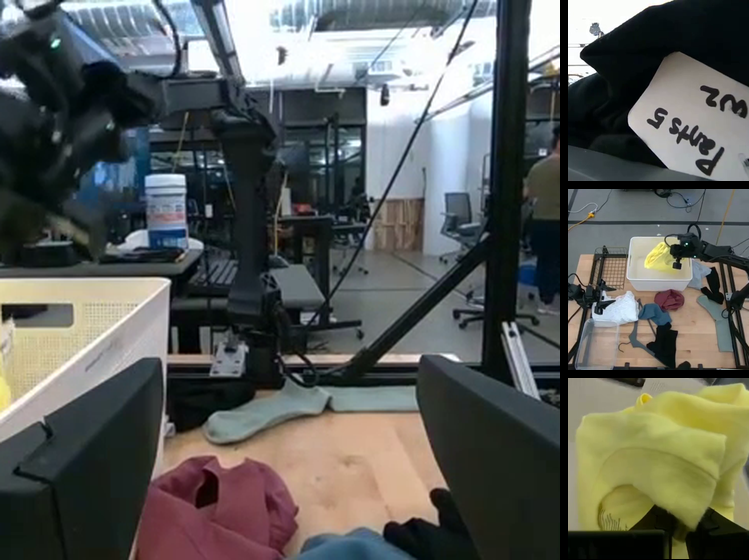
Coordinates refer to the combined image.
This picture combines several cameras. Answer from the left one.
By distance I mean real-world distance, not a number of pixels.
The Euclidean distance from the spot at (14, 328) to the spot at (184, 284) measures 0.673 m.
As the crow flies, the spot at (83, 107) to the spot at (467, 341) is 3.901 m.
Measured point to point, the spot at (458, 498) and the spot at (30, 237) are 0.409 m apart.
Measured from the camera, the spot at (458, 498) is 0.093 m away.
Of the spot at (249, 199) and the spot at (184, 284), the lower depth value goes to the spot at (249, 199).
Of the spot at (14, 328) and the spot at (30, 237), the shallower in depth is the spot at (30, 237).
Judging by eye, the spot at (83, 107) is 0.448 m from the camera.
